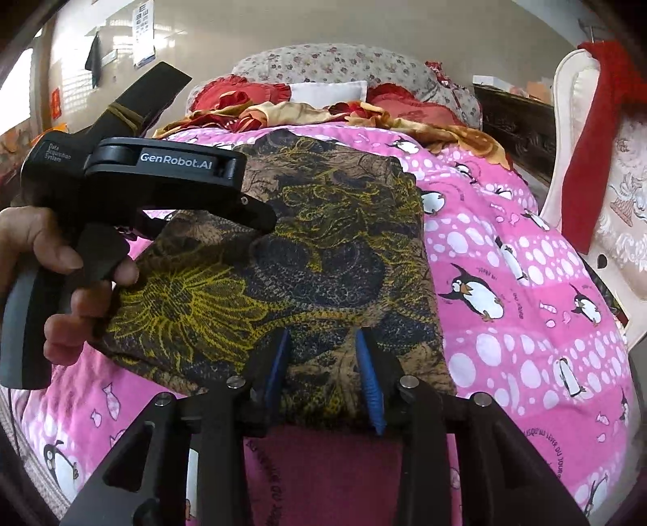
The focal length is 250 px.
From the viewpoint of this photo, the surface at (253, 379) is 8 cm away.
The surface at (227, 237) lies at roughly 16 cm from the camera.
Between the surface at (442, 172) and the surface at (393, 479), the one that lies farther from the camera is the surface at (442, 172).
